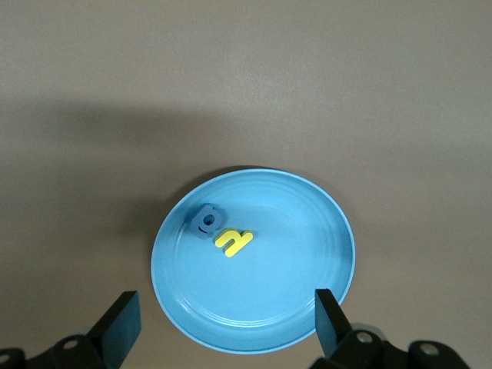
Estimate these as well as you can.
the dark blue small letter @ <206, 220> left/right from fingers: 0.03 metres left.
lateral correction for the light blue plate @ <307, 254>: Right.
forward gap from the gripper tips along the gripper's pointing direction to the light blue plate @ <307, 254>: 0.14 metres.
the dark blue small letter @ <206, 220> forward separation from the jaw tips along the gripper's pointing direction: 0.12 metres.
Camera frame vertical offset sign from the gripper axis for the dark blue small letter @ <206, 220>: Up.
